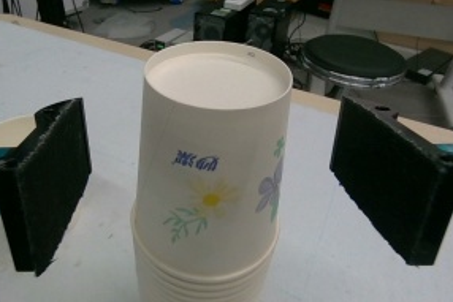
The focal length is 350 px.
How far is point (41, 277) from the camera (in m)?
0.246
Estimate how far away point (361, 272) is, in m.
0.253
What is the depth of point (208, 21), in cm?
162.3
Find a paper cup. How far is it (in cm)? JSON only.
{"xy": [217, 83], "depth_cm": 12.6}
